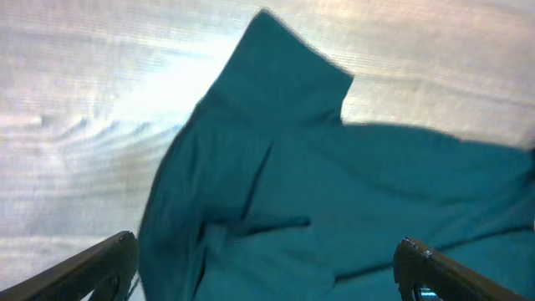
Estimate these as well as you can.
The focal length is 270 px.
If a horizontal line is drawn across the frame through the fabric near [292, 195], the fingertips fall below it.
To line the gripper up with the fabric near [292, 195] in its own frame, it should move 1.2 in right and 5.1 in down.
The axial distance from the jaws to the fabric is 8.5 in.
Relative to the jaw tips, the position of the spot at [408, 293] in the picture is lower.
